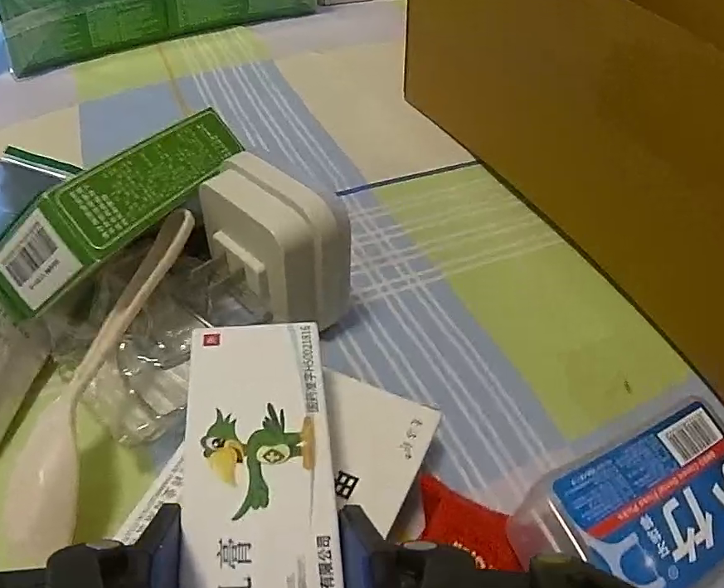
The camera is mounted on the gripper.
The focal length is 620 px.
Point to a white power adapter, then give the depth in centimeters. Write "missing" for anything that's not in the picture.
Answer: (277, 237), 21.3 cm
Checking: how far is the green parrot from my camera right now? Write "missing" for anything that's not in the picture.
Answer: 14.6 cm
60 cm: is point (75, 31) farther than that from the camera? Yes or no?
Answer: no
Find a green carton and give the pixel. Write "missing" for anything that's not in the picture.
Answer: (111, 212)
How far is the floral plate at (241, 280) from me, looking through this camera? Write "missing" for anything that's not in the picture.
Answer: missing
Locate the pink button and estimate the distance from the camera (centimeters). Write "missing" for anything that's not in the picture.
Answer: missing
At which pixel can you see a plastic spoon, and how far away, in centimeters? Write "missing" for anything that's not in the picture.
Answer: (61, 453), 17.3 cm
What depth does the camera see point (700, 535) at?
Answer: 15.2 cm
